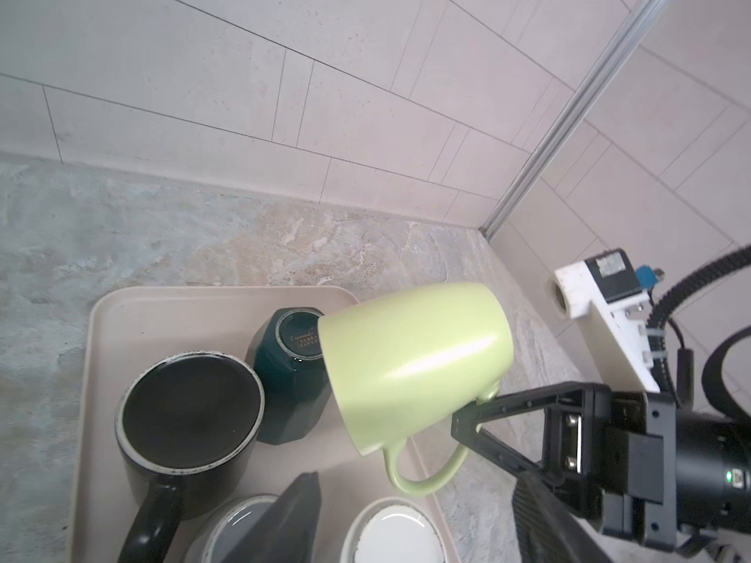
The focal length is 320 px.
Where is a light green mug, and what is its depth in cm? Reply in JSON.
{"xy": [417, 350], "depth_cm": 16.9}
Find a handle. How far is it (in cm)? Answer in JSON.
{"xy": [156, 521], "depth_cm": 17.4}
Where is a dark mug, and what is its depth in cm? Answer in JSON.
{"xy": [191, 408], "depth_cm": 20.2}
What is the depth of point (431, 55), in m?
0.50
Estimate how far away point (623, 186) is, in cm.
62.7
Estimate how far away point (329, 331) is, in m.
0.17
